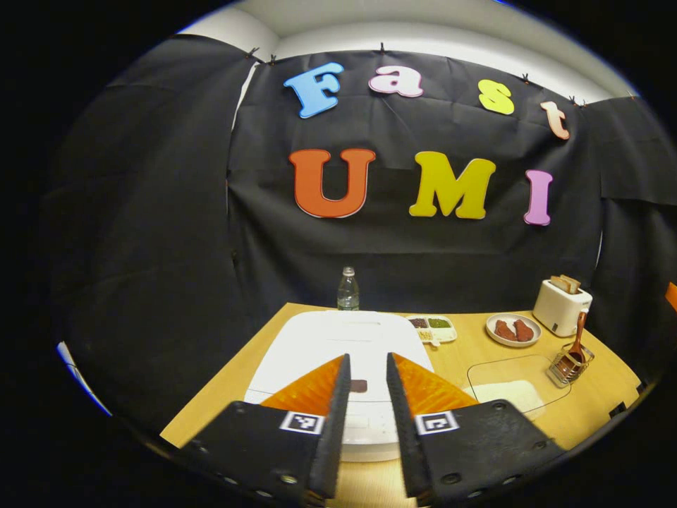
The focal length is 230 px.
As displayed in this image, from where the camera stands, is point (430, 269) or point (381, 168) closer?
point (381, 168)

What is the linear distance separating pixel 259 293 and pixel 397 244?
65.7 cm

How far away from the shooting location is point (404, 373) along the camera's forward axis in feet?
0.324

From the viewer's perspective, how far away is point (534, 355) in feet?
1.264

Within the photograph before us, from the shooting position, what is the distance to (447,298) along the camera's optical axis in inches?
35.74

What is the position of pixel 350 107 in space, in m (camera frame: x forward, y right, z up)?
(0.738, 0.019, 0.678)

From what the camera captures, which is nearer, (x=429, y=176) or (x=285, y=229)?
(x=429, y=176)

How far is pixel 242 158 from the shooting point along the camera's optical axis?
2.675 ft

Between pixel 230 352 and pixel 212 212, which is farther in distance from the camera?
pixel 230 352

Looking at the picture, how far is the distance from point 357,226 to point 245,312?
676mm

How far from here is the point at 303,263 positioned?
924mm

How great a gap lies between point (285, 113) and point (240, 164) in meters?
0.313

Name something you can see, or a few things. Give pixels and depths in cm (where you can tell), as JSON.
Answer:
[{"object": "rice cooker", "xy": [336, 348]}, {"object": "bench", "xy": [462, 360], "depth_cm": 45.0}]

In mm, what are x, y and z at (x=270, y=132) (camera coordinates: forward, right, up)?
(794, -312, 576)

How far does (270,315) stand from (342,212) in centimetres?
62.3

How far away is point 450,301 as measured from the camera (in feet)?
2.983

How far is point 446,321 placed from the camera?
0.652m

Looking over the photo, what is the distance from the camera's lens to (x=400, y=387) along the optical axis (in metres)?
0.083
